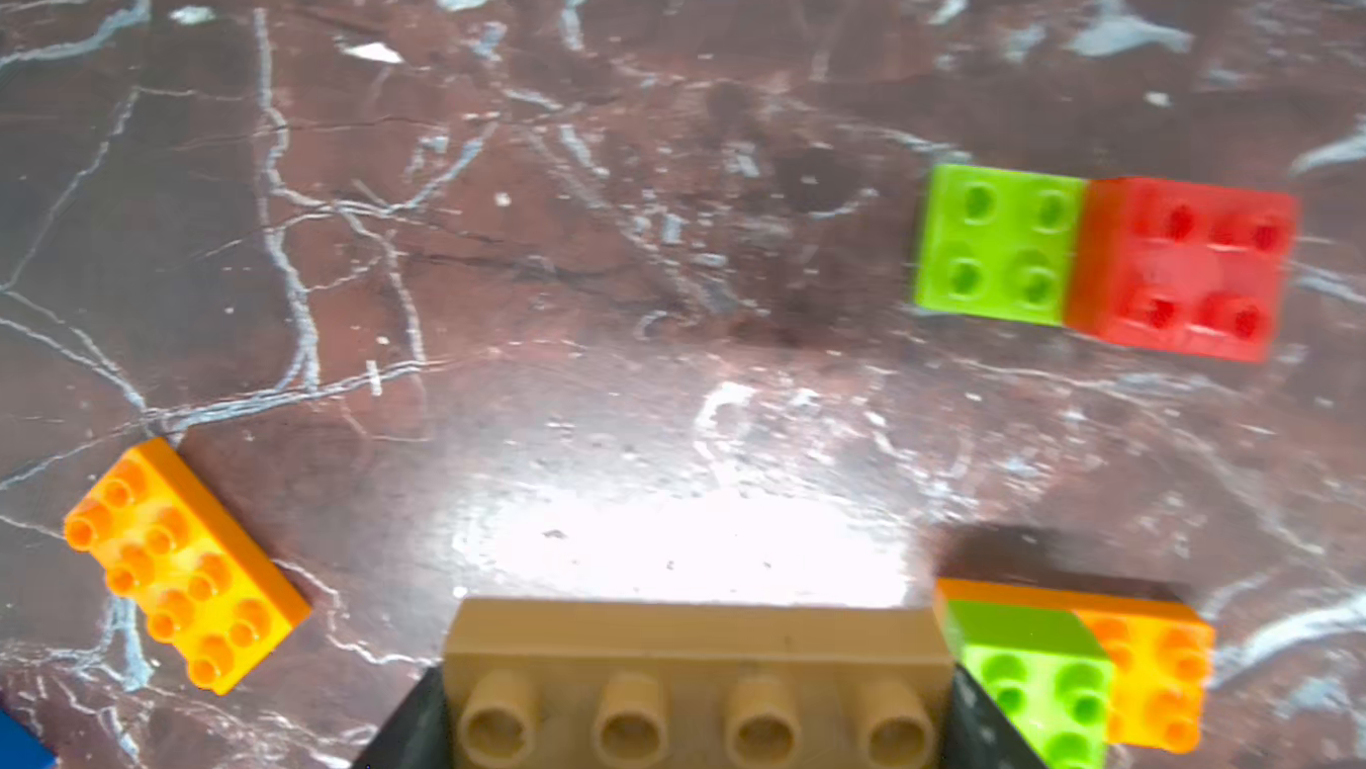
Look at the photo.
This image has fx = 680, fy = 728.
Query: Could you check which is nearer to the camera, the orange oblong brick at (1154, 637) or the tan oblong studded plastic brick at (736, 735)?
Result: tan oblong studded plastic brick
